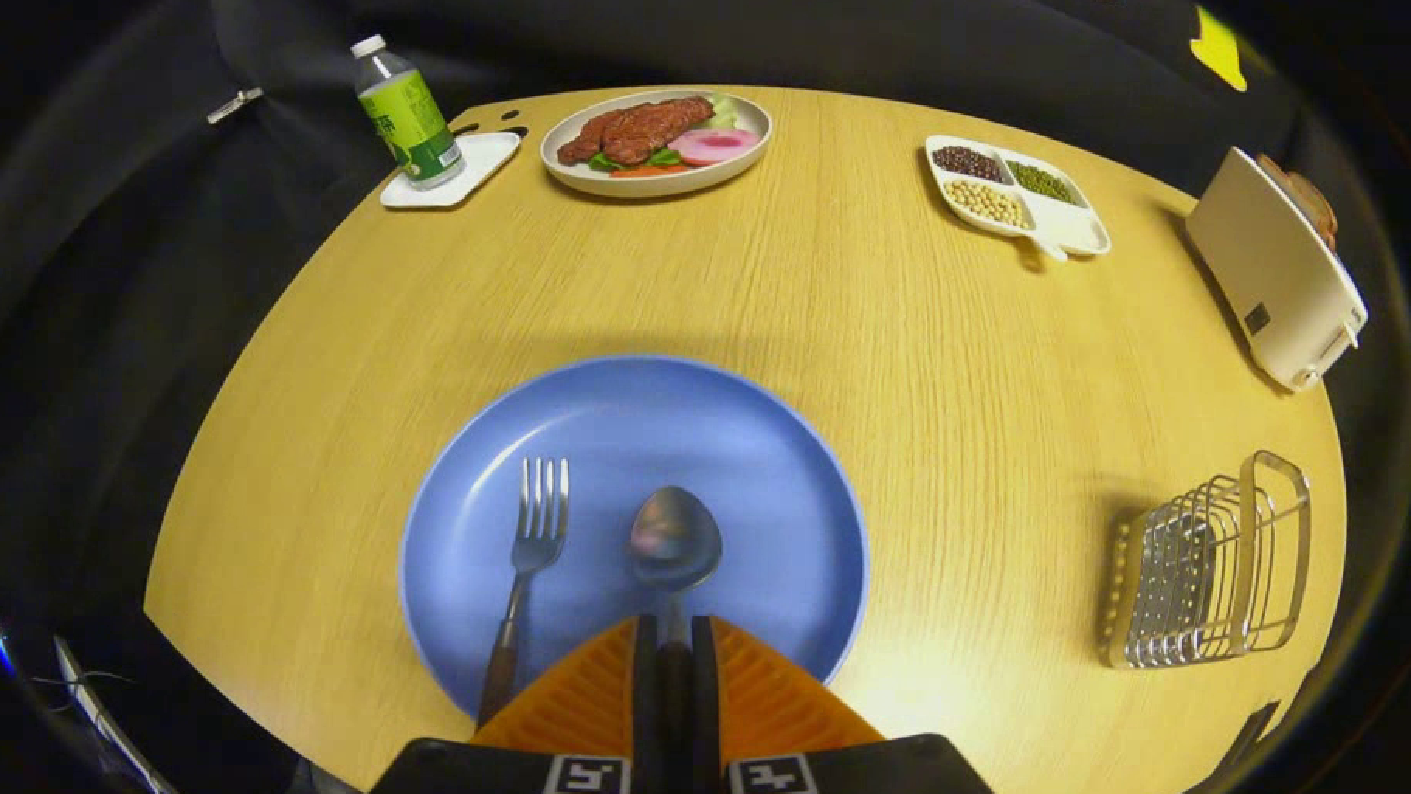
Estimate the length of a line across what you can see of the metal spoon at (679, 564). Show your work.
Real size ≈ 3.8 cm
Edge pixels: (628, 545), (709, 576)
Size in pixels = √((709 − 628)² + (576 − 545)²) = 87 px
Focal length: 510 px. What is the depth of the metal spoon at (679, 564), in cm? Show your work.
Depth = focal length × real size / size in pixels = 510 × 3.8 / 87 = 22.3 cm
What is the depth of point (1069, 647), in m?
0.17
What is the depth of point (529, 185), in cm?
40.3
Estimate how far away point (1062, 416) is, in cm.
23.2
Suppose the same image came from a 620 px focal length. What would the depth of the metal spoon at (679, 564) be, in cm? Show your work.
Depth = focal length × real size / size in pixels = 620 × 3.8 / 87 = 27.1 cm
